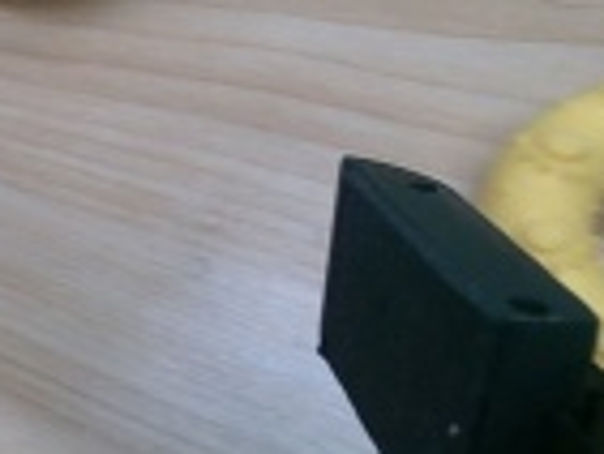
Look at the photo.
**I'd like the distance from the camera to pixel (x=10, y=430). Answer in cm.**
15.1 centimetres or so.

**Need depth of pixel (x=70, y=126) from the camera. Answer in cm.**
About 18.4 centimetres.

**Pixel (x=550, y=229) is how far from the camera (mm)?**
Its depth is about 159 millimetres.

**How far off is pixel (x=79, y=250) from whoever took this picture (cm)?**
Around 17.0 centimetres.

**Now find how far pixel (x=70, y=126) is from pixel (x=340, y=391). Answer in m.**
~0.074 metres

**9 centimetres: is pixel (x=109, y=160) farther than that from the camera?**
yes

